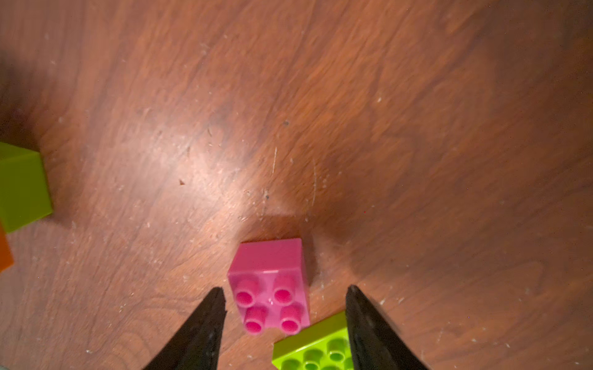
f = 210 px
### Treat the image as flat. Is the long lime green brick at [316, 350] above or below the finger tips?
below

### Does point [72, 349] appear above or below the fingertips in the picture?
below

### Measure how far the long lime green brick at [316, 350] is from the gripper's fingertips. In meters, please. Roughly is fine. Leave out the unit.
0.04

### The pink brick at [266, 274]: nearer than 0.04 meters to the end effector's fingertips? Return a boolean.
true

